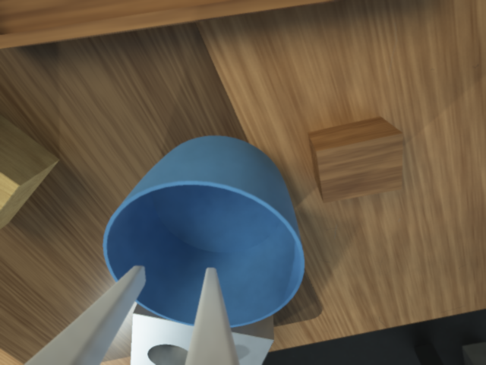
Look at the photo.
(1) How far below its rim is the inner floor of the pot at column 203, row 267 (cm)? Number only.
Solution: 6.3
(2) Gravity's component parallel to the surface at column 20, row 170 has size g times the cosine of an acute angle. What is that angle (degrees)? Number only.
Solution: 0
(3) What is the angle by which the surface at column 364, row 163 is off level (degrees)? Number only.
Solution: 0
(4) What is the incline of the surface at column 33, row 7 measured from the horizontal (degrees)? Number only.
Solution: 0
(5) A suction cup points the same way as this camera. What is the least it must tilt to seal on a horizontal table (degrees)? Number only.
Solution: 30
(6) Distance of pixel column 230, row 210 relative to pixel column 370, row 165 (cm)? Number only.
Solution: 10.1
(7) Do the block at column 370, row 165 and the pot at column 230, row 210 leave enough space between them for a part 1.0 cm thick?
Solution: Yep
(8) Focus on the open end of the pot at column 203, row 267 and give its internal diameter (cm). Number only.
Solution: 10.5
